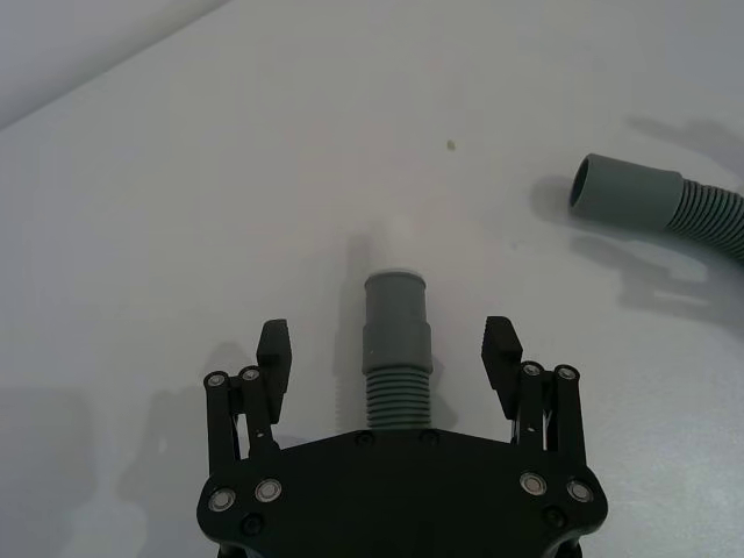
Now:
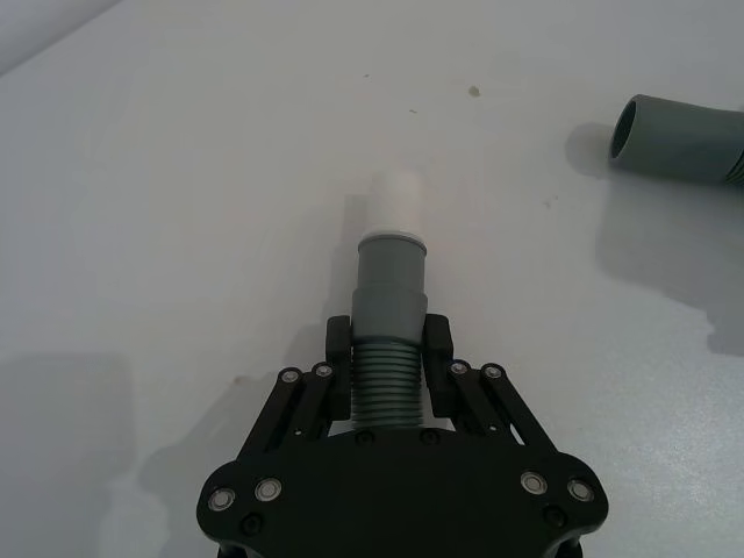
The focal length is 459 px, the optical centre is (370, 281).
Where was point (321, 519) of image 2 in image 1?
on the gripper
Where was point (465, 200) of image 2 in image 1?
[438, 240]
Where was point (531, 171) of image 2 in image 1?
[499, 217]
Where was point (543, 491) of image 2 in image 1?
on the gripper
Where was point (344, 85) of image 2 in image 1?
[334, 134]
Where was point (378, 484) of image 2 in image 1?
on the gripper
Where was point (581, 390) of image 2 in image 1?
hidden
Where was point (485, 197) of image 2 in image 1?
[456, 238]
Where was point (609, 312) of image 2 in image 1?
[565, 345]
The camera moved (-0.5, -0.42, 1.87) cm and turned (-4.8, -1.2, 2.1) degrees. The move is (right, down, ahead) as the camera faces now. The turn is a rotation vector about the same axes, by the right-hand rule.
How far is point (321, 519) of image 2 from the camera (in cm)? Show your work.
Match in image 1: it moves with the camera, so can't triangulate
Depth ≈ 9.6 cm
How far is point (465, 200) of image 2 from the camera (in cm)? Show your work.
Match in image 1: (438, 240)
Lens distortion: small
Without the rotation = (438, 240) rotated by (4.8, 1.2, -2.1) degrees = (446, 198)
Disparity in x = 446 − 465 = -19 px
Pixels from centre = 446 − 370 = 76 px
Depth = (focal length × move right − pixels from centre × move ahead) / disparity = (459 × (-0.5) − 76 × 1.87) / (-19) = (-229.5 − 142.12) / (-19) = -371.62 / (-19) = 19.6 cm
